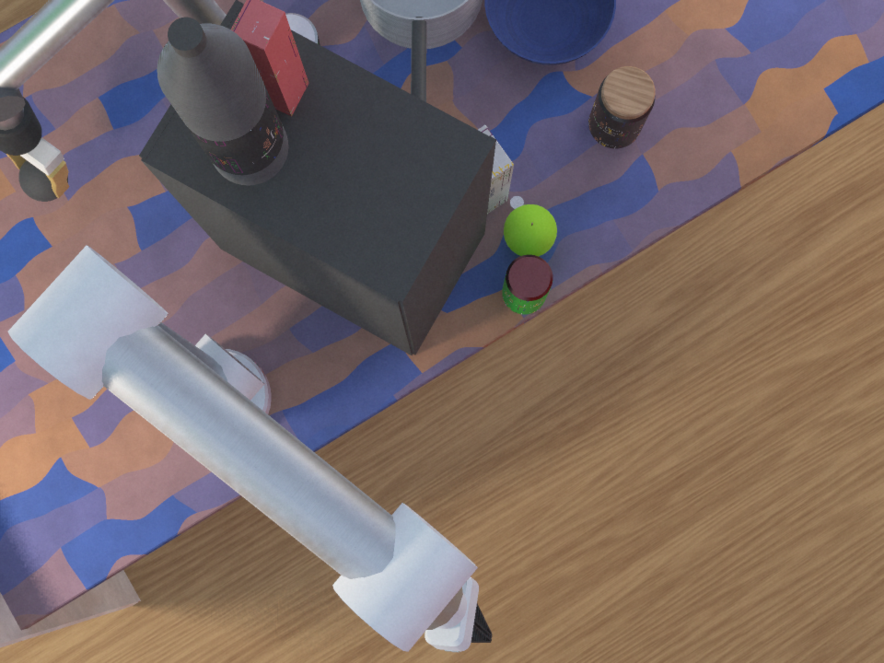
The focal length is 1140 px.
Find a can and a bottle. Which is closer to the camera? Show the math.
Can: at (527, 284), depth ≈ 158.3 cm
Bottle: at (223, 100), depth ≈ 103.2 cm
Comparison: 103.2 < 158.3
Closer to the camera: bottle
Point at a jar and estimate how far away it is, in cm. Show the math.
Pixel: (622, 107)
Endpoints: (596, 94), (646, 119)
Span in pixels = sqrt((646 - 596)^2 + (119 - 94)^2) = 56 px
Actual span ≈ 7.8 cm
Depth = focal length * actual span / span in pixels = 1140 * 7.8 / 56 = 158.8 cm
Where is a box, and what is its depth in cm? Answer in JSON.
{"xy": [273, 52], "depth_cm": 112.1}
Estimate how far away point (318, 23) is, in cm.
177.2
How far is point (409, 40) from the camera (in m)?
1.73
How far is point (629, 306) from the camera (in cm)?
232.9
